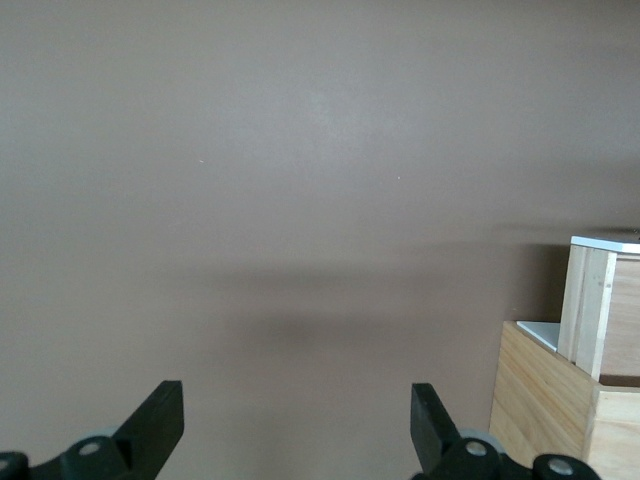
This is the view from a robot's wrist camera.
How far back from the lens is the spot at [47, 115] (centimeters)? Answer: 52.0 cm
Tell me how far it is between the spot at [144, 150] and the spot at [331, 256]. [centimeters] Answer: 29.7 cm
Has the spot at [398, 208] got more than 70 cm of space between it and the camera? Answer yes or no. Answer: no
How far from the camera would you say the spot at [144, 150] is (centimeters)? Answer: 52.9 cm
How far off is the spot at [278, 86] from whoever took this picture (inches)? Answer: 20.4 in
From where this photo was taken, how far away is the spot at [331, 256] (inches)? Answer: 21.9 in
